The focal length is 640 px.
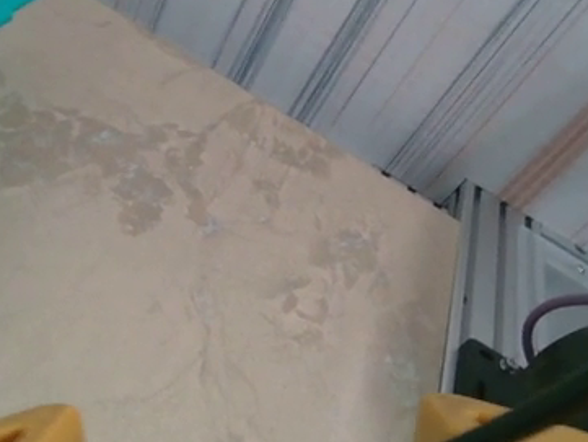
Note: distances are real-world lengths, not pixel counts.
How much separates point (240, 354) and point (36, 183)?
0.172 meters

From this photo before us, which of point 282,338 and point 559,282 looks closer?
point 282,338

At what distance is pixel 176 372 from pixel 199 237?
106 mm

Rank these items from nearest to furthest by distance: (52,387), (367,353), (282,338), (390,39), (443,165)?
1. (52,387)
2. (282,338)
3. (367,353)
4. (390,39)
5. (443,165)

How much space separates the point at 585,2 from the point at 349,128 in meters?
0.237

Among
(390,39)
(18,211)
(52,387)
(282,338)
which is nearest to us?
(52,387)

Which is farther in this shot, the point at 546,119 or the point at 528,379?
the point at 546,119

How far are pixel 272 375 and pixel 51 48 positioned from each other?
1.026ft

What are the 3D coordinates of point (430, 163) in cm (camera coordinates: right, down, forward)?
(13.8, -5.9, 66.0)

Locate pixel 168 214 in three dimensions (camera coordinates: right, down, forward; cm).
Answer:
(-8.8, -0.5, 43.9)

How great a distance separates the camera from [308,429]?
1.260 ft

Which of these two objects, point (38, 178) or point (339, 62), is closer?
point (38, 178)

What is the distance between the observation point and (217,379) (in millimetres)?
376

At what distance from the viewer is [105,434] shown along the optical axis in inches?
12.72

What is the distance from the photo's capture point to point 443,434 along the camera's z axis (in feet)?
0.264

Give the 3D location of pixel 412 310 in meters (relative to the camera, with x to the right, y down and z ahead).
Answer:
(0.089, 0.068, 0.497)

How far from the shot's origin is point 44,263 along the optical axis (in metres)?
0.368

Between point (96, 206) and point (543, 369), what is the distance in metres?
0.283

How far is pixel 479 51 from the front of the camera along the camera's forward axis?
0.580 metres

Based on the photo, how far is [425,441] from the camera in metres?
0.086

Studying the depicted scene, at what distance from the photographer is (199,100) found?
0.539 meters

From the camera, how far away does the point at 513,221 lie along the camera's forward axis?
2.133 feet

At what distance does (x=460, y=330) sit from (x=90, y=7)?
419 mm
